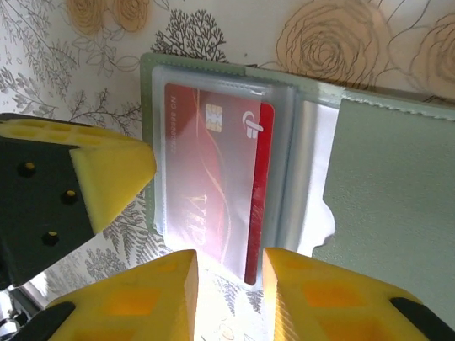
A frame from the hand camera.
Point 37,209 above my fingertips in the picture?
yes
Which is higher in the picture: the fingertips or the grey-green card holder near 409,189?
the grey-green card holder near 409,189
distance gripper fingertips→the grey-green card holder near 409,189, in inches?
2.5 inches
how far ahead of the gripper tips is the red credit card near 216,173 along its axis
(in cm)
5.5 centimetres
